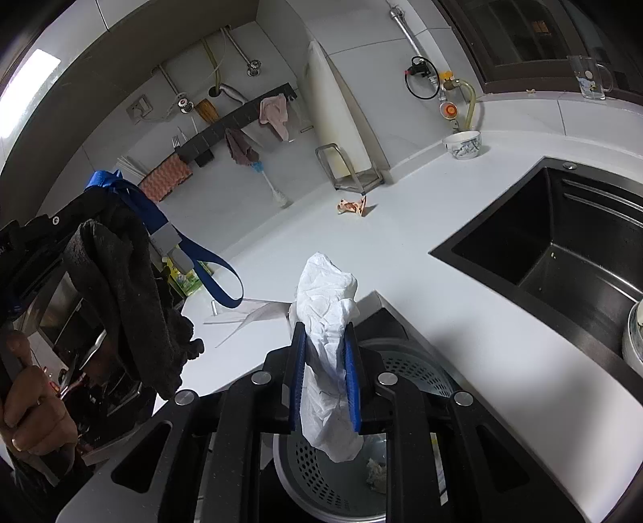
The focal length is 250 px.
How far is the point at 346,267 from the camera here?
418 millimetres

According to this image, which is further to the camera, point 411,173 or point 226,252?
point 226,252

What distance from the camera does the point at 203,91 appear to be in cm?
58.1

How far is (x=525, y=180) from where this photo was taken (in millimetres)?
330

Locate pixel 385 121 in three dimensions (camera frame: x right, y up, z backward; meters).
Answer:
(0.169, 0.411, -0.558)

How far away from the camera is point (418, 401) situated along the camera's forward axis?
2.52 inches

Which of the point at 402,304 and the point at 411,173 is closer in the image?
the point at 402,304

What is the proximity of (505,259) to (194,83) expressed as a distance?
0.948 meters

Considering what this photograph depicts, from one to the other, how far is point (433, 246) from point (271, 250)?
1.526ft

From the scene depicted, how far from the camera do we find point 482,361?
178 millimetres

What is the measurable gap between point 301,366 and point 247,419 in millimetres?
35

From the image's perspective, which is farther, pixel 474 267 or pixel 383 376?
pixel 474 267

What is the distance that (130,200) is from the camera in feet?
0.388

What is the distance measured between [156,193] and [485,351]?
830mm

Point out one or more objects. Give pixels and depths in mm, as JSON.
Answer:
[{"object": "small orange wrapper", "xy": [354, 207], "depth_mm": 567}, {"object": "crumpled white tissue", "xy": [330, 298], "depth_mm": 114}, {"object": "grey perforated trash bin", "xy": [414, 368], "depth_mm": 331}]

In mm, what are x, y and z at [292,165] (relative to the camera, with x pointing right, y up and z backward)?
(-102, 368, -782)

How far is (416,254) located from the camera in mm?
350

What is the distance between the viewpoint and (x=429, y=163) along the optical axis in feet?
2.042
